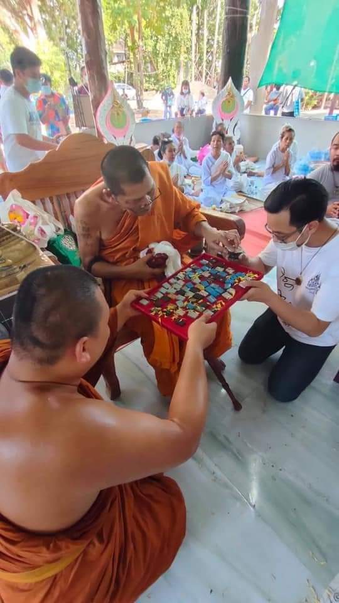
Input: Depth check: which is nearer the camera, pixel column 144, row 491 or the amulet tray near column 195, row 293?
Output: Pixel column 144, row 491.
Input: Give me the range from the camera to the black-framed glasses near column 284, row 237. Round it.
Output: 144 centimeters.
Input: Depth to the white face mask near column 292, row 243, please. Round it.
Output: 145 centimeters.
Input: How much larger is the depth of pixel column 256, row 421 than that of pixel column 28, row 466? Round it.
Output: 88 centimeters.
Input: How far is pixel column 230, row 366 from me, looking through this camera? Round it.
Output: 195 centimeters.
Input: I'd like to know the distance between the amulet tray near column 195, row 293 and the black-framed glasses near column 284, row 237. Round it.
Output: 39 centimeters.
